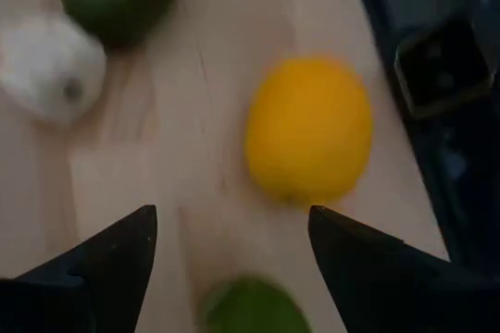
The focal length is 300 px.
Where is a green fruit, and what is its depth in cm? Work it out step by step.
Pixel: (255, 310)
Endpoints: (205, 303), (295, 303)
Apparent span = 295 − 205 = 90 px
True span ≈ 4.4 cm
Distance = focal length × true span ÷ apparent span = 300 × 4.4 ÷ 90 = 14.7 cm
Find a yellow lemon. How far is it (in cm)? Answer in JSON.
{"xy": [309, 129], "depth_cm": 12.1}
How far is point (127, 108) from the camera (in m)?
0.156
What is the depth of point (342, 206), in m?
0.165
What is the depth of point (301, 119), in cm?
12.2
